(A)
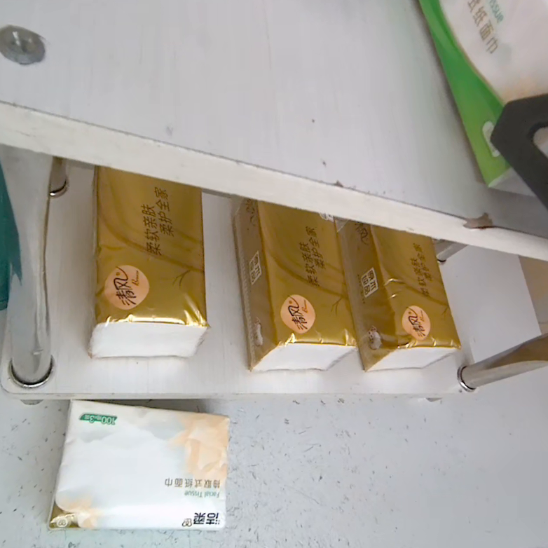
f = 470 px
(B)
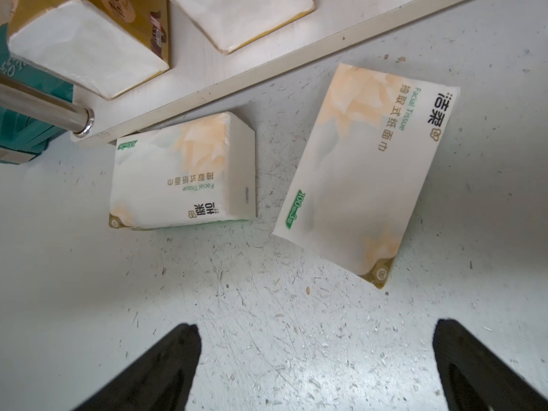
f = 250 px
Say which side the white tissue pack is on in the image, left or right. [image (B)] right
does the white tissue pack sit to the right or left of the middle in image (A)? left
